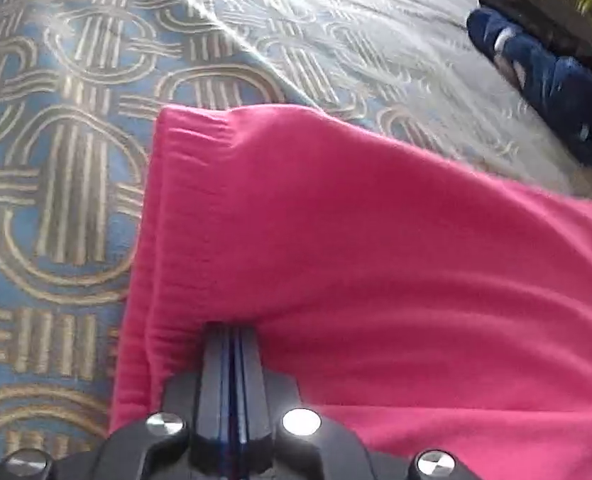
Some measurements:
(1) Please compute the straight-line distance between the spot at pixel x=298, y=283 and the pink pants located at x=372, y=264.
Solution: 0.027 meters
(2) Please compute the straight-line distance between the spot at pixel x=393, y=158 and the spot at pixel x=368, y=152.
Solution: 0.011 meters
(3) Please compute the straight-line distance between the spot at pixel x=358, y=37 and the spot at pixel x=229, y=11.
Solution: 0.113 meters
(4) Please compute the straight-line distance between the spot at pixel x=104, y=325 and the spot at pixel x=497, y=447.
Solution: 0.132 meters
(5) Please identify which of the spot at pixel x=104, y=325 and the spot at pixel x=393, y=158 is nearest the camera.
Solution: the spot at pixel x=104, y=325
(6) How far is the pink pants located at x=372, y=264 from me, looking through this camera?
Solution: 0.139 meters
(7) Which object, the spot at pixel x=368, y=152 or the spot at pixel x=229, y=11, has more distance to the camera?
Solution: the spot at pixel x=229, y=11
